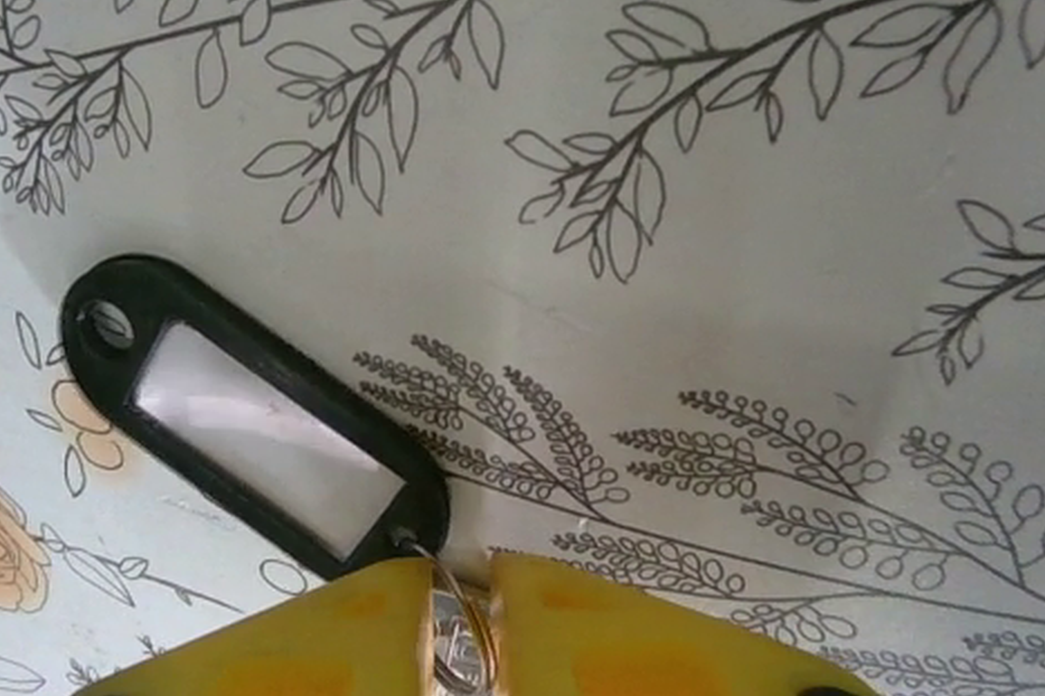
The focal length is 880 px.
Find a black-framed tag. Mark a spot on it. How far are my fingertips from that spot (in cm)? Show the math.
Where the fingertips would meet: pixel (462, 598), depth ≈ 9.3 cm
Black-framed tag: pixel (189, 377), depth ≈ 9.6 cm
Forward = object depth - fingertip depth = 9.6 - 9.3 = 0.3 cm
Right of the fingertips ≈ -3.0 cm
Down from the fingertips ≈ -2.3 cm
Straight-line distance = √(forward² + right² + down²) = √(0.3² + (-3.0)² + (-2.3)²) = 3.8 cm
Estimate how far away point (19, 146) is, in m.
0.091
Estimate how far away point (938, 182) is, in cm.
6.3
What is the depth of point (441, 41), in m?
0.071
